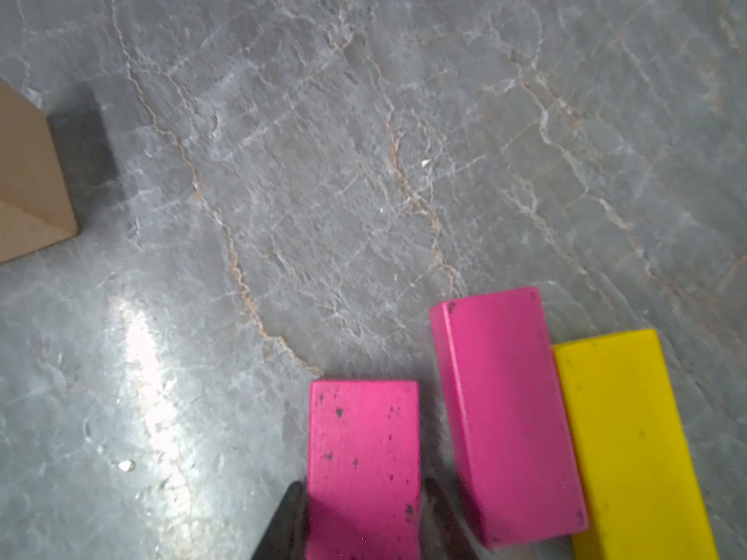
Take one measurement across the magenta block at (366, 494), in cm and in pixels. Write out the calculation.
Real span: about 2.8 cm
Opposite edges: (309, 494), (419, 494)
Apparent span = 419 - 309 = 110 px
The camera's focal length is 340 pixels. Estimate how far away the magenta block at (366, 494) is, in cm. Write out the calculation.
Distance = focal length * real span / apparent span = 340 * 2.8 / 110 = 8.7 cm
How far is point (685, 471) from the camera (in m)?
0.09
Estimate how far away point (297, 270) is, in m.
0.11
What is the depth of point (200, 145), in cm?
11.2
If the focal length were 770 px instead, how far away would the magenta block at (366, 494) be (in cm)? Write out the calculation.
Distance = focal length * real span / apparent span = 770 * 2.8 / 110 = 19.6 cm
